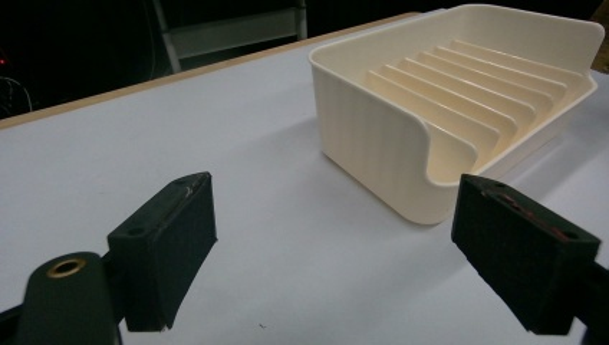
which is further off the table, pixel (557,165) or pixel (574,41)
pixel (574,41)
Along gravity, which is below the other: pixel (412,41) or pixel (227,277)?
pixel (227,277)
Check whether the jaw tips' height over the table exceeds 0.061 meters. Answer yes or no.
yes
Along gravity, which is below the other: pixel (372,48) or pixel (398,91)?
pixel (398,91)
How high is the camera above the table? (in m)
0.179 meters
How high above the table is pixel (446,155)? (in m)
0.046 meters
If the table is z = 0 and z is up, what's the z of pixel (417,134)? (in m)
0.079 meters
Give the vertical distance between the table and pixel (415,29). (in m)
0.085 meters
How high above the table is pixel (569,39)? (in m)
0.081 meters
